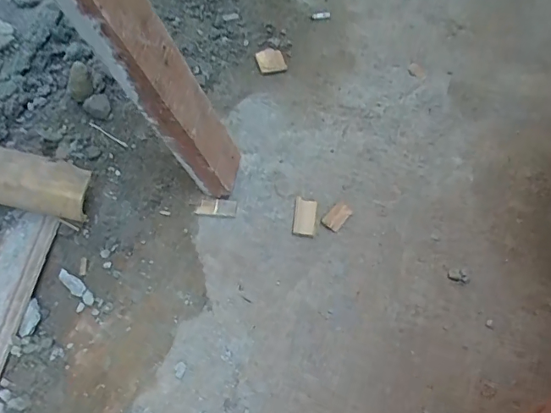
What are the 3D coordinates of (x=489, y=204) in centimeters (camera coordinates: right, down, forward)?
(27.4, -0.3, 60.7)

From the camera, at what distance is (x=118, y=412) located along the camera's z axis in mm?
470

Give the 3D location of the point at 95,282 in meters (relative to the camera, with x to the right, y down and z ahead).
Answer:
(-0.208, 0.087, 0.547)

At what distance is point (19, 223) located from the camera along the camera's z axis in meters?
0.554

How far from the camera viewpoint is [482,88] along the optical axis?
70.2 centimetres

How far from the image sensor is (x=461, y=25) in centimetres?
79.2

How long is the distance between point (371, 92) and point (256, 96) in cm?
17.0

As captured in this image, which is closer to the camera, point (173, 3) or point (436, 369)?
point (436, 369)

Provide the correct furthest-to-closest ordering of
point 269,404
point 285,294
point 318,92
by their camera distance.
point 318,92 → point 285,294 → point 269,404

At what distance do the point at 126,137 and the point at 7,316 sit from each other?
27.0 cm

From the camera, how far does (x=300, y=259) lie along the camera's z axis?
55.3cm

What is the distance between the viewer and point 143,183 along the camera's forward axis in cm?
60.7

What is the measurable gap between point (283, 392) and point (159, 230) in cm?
23.5

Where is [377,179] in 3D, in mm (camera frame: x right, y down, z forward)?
(134, -35, 619)

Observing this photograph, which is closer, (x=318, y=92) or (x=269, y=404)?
(x=269, y=404)

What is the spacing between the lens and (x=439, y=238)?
580 mm

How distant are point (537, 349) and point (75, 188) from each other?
0.531 meters

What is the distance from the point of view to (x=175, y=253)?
1.809ft

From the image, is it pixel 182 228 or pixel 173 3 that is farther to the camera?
pixel 173 3

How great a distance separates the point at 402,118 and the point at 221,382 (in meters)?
0.427

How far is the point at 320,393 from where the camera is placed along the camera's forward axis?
48.4cm

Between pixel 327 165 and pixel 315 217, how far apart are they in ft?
0.280

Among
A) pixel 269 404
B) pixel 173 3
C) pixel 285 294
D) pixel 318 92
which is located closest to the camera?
pixel 269 404
